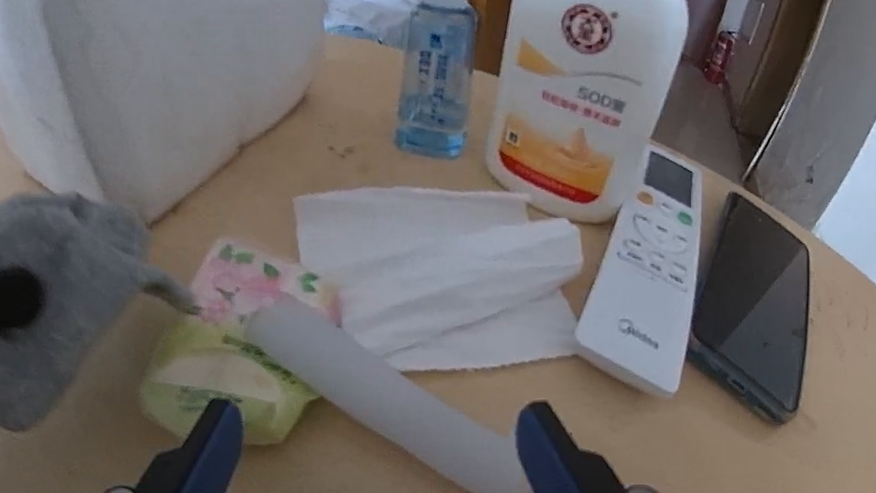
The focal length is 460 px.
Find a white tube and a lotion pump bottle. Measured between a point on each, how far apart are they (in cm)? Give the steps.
White tube: pixel (300, 338), depth: about 14.6 cm
Lotion pump bottle: pixel (600, 16), depth: about 14.8 cm
Difference in the image plane: about 17.1 cm
Depth difference = 14.8 - 14.6 = 0.2 cm
Total distance = sqrt(difference in the image plane^2 + depth difference^2) = sqrt(17.1^2 + 0.2^2) = 17.1 cm
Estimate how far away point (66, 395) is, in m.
0.155
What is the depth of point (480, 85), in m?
0.332
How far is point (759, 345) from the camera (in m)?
0.163
